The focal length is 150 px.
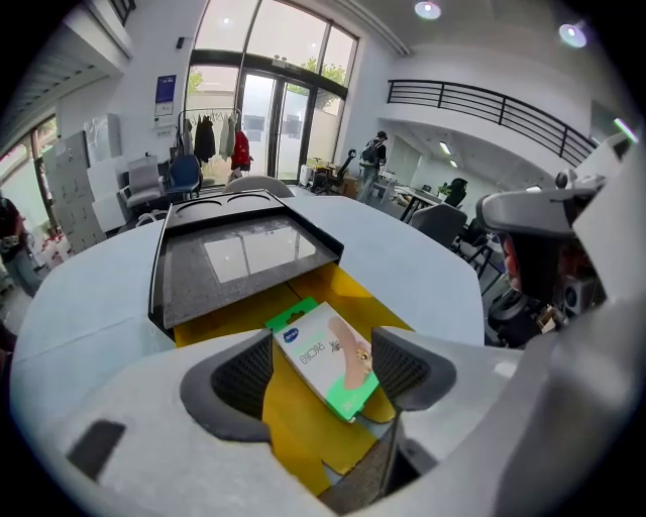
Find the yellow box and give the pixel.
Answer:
(302,433)

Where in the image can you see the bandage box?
[328,356]

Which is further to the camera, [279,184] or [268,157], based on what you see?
[268,157]

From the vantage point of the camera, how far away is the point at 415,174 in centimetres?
573.1

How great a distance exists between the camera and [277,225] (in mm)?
246

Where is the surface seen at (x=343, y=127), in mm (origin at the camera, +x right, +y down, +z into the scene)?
(562, -3391, 3354)

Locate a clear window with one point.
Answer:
(242, 256)

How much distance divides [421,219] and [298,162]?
352.2cm

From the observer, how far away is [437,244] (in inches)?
18.78

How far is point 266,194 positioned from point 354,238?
241 mm

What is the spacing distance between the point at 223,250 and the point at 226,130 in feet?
9.640

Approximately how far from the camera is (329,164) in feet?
12.051

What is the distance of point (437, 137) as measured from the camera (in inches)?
135.83

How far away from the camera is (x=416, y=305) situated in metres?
0.241

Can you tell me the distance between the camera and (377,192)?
472.0 cm

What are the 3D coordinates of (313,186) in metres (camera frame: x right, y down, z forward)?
(-0.219, -1.662, 3.494)

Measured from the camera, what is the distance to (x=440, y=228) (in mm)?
1015

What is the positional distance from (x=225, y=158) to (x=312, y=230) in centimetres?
292.8

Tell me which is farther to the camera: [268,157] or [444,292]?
[268,157]

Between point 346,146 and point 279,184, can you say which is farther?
point 346,146
